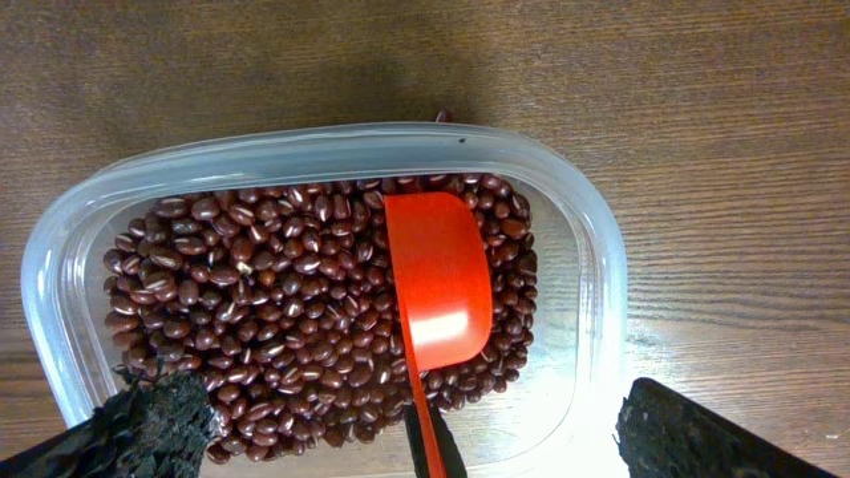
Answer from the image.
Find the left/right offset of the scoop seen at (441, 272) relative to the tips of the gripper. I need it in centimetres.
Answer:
0.6 to the right
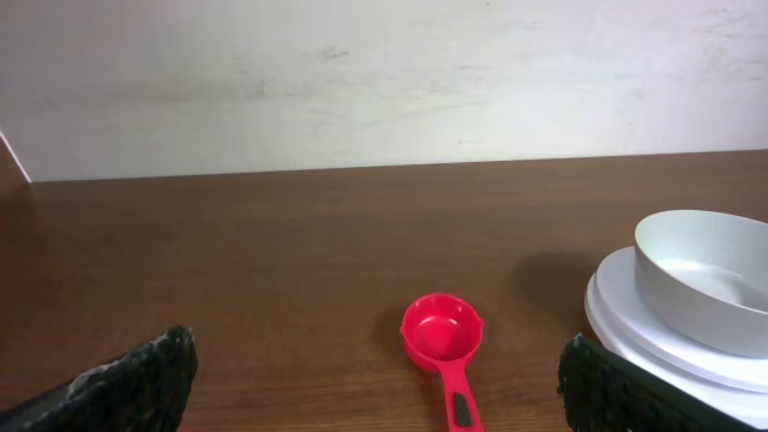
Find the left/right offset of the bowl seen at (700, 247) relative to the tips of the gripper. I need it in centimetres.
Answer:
25.5 to the right
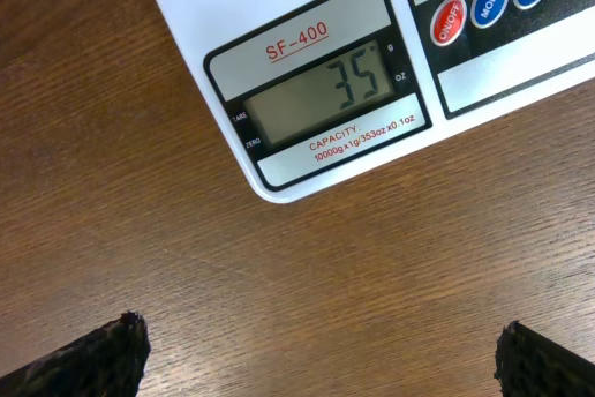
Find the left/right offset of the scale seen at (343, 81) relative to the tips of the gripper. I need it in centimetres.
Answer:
0.6 to the right
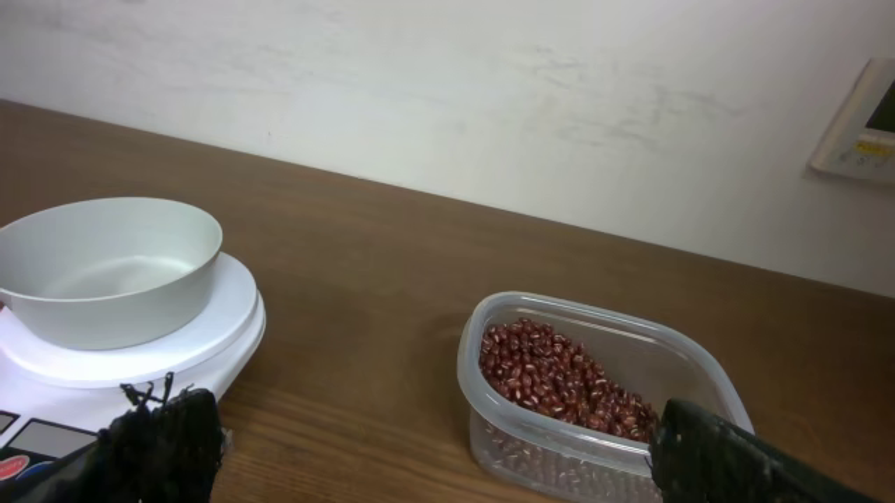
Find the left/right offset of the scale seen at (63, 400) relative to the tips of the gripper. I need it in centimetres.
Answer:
20.7 to the left
